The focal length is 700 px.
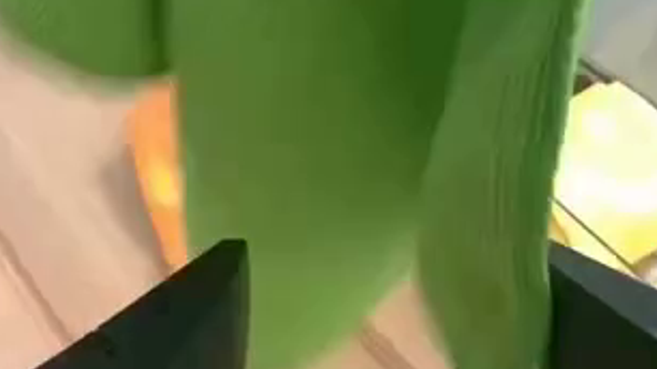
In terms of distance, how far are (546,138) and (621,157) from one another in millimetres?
317

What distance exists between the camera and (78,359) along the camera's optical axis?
67 millimetres

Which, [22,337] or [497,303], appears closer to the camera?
[497,303]

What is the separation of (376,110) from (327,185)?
1.9 centimetres

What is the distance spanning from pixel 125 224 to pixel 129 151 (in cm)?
5.4

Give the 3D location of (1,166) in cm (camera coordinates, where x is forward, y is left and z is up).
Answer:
(39.6, 18.5, 1.1)

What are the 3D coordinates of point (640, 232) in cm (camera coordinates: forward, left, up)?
(35.5, -16.0, -2.4)

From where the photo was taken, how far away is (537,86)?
0.09 metres

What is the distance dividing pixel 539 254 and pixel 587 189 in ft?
0.93

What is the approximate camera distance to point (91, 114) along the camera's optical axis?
1.408ft

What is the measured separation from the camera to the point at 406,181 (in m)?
0.14

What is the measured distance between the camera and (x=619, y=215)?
35.2 cm

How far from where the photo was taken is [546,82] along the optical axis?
0.300 ft

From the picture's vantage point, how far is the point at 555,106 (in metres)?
0.09

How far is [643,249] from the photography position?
0.36 meters

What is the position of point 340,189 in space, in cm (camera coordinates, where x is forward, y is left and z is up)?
(13.9, -0.2, -0.1)

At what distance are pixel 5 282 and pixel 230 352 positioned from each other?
29.7 centimetres

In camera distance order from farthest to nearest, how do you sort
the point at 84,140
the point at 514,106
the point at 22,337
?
the point at 84,140 > the point at 22,337 > the point at 514,106

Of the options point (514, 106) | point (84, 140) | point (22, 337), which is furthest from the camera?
point (84, 140)

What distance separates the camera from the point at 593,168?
1.226 ft

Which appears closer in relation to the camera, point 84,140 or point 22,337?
point 22,337
